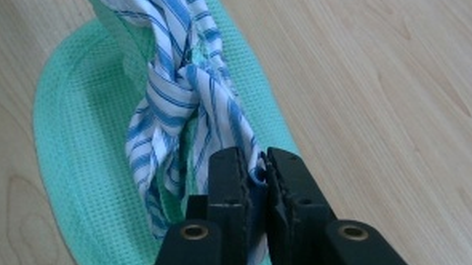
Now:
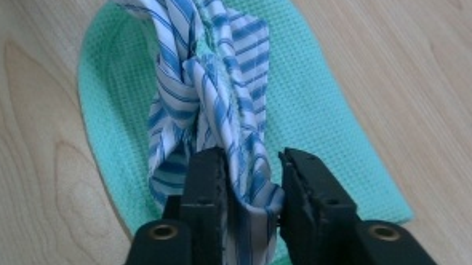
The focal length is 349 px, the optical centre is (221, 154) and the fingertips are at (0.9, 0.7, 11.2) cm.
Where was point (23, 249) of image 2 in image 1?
out of view
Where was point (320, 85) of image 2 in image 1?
[270, 117]
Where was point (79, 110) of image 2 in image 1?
[33, 145]
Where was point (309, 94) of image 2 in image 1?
[259, 125]
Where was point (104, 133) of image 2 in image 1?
[56, 166]
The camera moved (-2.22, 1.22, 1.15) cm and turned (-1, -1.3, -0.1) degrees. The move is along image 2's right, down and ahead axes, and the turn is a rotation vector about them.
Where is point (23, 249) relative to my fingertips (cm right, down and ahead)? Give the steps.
In image 1: out of view, so can't triangulate
Depth ~ 13.0 cm
Right of the camera = (x - centre x) * depth / focal length = (23 - 221) * 13.0 / 349 = -7.4 cm
Down from the camera = (y - centre y) * depth / focal length = (249 - 154) * 13.0 / 349 = 3.5 cm
Offset = (right, down, depth) - fingertips = (-7.4, 3.5, 13.0) - (0.9, 0.7, 11.2) = (-8.3, 2.8, 1.8) cm
Between the fingers? no
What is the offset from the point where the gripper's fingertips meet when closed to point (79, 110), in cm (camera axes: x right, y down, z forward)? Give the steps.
In image 1: (33, 145)
Lens distortion: small
Without the rotation = (33, 145) rotated by (1, 1.3, 0.1) degrees = (43, 139)
Parallax in x = 43 - 79 = -36 px
Pixels from centre = 43 - 221 = -178 px
Depth = (focal length * move right - pixels from centre * move ahead) / parallax = (349 * (-2.22) - (-178) * 1.15) / (-36) = (-774.78 - (-204.7)) / (-36) = -570.08 / (-36) = 15.8 cm
Right of the camera = (x - centre x) * depth / focal length = (79 - 221) * 15.8 / 349 = -6.4 cm
Down from the camera = (y - centre y) * depth / focal length = (110 - 154) * 15.8 / 349 = -2.0 cm
Offset = (right, down, depth) - fingertips = (-6.4, -2.0, 15.8) - (0.9, 0.7, 11.2) = (-7.3, -2.7, 4.6) cm
Between the fingers? no
